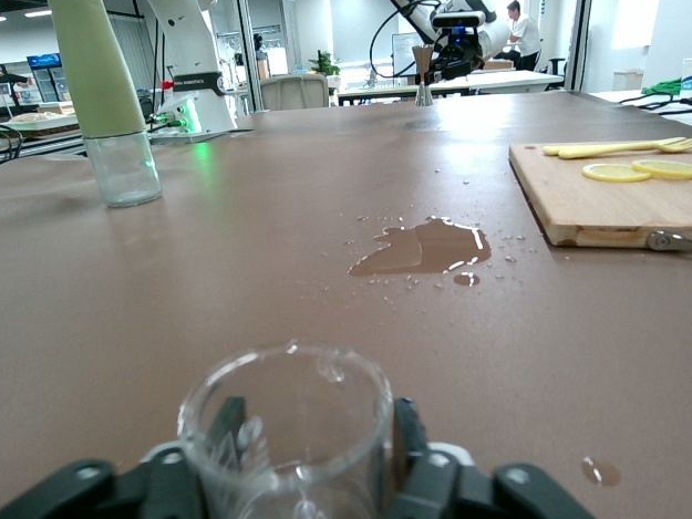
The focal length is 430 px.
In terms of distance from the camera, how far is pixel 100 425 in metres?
0.182

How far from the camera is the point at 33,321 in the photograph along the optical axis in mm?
272

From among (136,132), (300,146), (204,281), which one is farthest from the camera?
(300,146)

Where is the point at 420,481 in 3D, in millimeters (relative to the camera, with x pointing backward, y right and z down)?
(-103, 18, 54)

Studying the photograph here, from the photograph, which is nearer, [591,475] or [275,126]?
[591,475]

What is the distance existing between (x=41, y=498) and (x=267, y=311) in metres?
0.165

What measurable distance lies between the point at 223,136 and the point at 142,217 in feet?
2.233

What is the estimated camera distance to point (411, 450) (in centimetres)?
11.8

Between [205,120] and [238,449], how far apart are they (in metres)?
1.057

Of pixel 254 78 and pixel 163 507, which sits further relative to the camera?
pixel 254 78

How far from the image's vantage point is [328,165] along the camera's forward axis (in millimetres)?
646

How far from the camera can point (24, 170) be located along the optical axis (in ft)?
2.795

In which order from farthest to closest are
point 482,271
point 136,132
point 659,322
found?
point 136,132 > point 482,271 > point 659,322

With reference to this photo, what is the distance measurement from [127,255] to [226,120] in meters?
0.808

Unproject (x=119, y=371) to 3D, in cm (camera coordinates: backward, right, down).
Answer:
(-21.7, -11.6, 5.7)

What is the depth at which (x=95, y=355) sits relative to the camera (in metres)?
0.231

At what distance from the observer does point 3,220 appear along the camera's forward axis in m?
0.514

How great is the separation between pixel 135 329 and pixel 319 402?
5.99 inches

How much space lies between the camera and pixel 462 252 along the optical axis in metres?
0.313

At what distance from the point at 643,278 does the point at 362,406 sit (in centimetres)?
20.7

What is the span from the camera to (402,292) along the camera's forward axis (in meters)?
0.266

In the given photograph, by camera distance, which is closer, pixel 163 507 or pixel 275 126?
pixel 163 507

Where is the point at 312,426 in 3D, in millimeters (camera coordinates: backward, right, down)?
(-152, -12, 60)
